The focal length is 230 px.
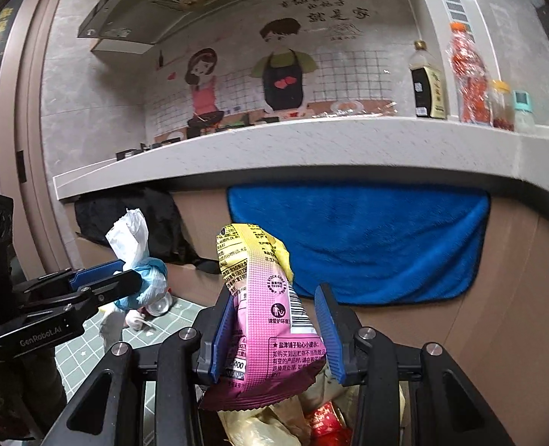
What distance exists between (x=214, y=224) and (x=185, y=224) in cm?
7.0

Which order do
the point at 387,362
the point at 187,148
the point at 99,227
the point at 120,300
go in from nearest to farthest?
1. the point at 387,362
2. the point at 120,300
3. the point at 187,148
4. the point at 99,227

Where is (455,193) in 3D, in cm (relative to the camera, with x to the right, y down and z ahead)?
(21.3, -3.6, 21.4)

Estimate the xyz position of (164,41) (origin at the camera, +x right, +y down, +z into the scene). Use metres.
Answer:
(-0.596, -0.991, 0.880)

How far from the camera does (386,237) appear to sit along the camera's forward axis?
265mm

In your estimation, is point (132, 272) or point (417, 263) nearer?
point (132, 272)

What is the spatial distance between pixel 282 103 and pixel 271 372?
0.895 m

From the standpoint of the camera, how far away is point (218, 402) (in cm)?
7.4

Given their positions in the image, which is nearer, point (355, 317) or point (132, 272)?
point (355, 317)

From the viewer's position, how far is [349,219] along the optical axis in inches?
10.94

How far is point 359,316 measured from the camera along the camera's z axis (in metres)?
0.329

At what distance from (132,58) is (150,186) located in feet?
3.846

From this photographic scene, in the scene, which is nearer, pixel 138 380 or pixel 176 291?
pixel 138 380

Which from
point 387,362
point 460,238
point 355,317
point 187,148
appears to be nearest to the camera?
point 387,362

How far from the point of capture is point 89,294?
0.116 metres

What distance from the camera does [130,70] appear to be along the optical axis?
3.034 feet

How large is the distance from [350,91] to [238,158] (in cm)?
63.9

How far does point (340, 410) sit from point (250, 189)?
44.0cm

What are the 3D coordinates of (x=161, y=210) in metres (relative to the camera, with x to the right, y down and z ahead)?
(-0.204, -0.023, 0.390)

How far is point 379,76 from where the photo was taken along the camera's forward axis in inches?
25.09

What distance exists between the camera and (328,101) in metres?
0.744

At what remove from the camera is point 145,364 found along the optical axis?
0.064 m

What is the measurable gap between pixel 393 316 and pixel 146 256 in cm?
33.9
